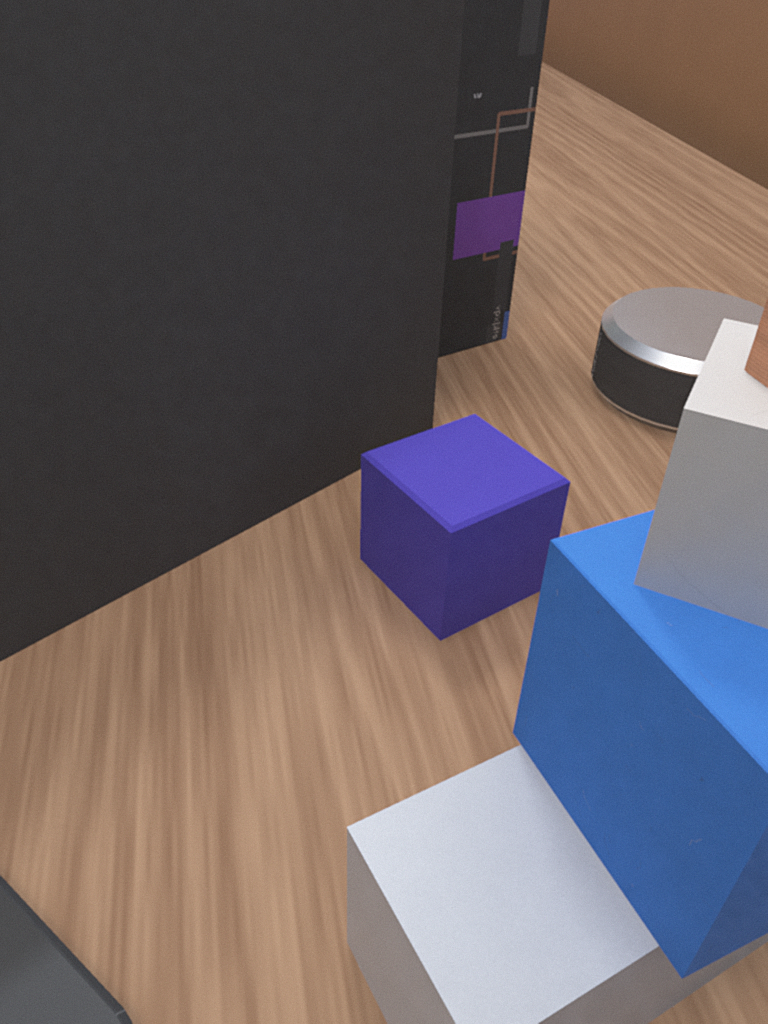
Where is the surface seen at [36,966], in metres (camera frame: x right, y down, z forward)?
(-0.073, 0.095, 0.175)

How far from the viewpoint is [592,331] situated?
439 mm

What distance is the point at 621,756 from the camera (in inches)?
5.53

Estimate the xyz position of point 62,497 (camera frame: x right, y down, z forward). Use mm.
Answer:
(-92, -4, 239)

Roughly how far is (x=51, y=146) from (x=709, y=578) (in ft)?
0.56

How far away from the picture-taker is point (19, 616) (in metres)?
0.25

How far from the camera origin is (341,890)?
0.650 ft

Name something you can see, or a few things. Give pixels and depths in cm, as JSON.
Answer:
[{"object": "block", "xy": [458, 522], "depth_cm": 23.5}]

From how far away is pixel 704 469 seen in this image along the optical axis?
119 mm

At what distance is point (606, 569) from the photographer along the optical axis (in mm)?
139

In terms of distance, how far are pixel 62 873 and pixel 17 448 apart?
0.352 feet

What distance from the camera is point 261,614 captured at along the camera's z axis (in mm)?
269

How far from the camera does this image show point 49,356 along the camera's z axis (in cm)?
21.6

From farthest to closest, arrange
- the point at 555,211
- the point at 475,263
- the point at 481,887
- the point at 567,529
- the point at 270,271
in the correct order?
the point at 555,211 → the point at 475,263 → the point at 567,529 → the point at 270,271 → the point at 481,887

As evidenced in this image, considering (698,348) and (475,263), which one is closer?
(698,348)

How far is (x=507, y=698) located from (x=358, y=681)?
44 mm

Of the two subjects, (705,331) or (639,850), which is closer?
(639,850)

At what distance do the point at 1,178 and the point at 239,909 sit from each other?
6.90 inches
